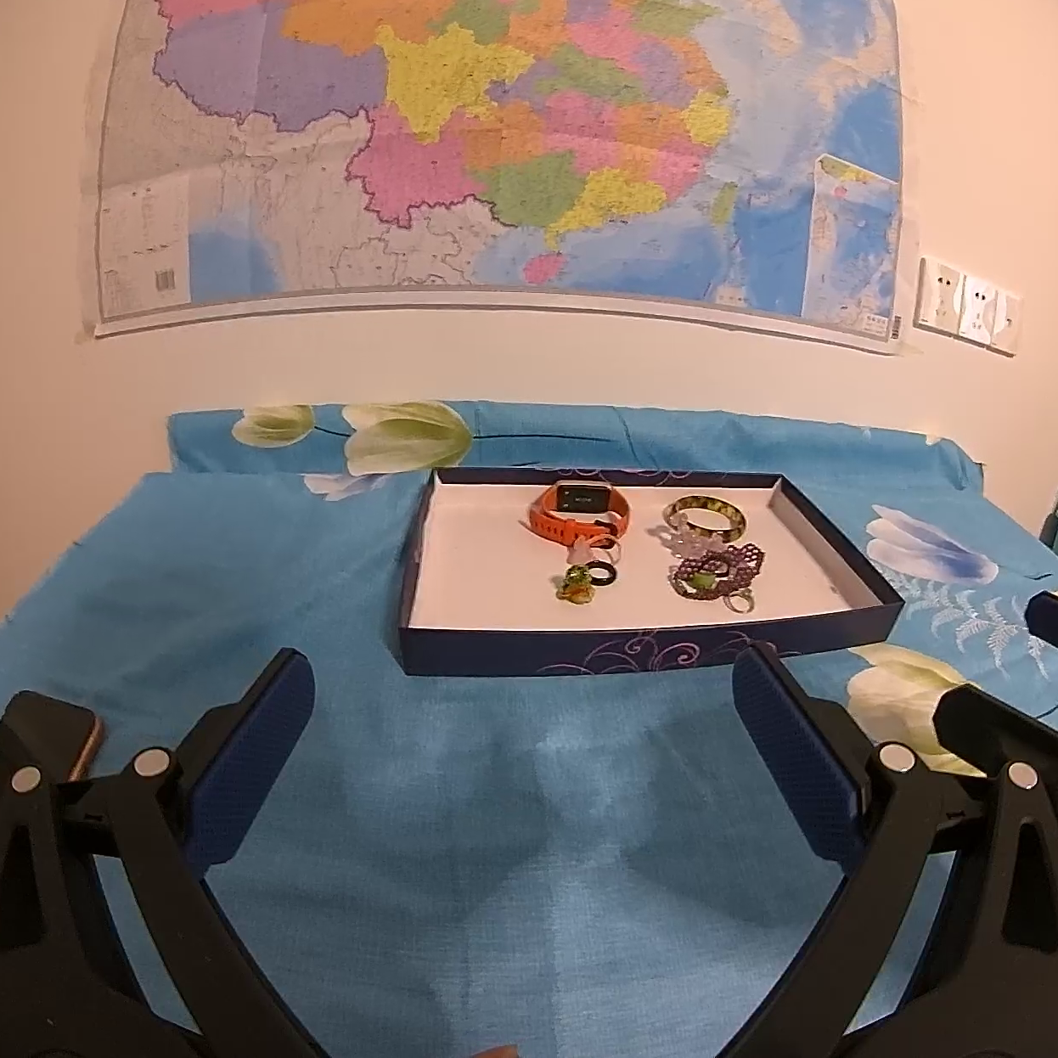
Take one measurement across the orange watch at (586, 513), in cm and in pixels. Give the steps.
Actual size ≈ 7.7 cm
Edges: (529, 513), (630, 513)
Size in pixels = 630 - 529 = 101 px
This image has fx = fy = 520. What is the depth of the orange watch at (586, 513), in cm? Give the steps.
Depth = focal length × actual size / size in pixels = 520 × 7.7 / 101 = 39.6 cm
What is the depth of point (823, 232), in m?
0.427
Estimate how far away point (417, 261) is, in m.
0.432
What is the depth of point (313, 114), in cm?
35.5
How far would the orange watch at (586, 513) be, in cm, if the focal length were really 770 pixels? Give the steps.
Depth = focal length × actual size / size in pixels = 770 × 7.7 / 101 = 58.7 cm
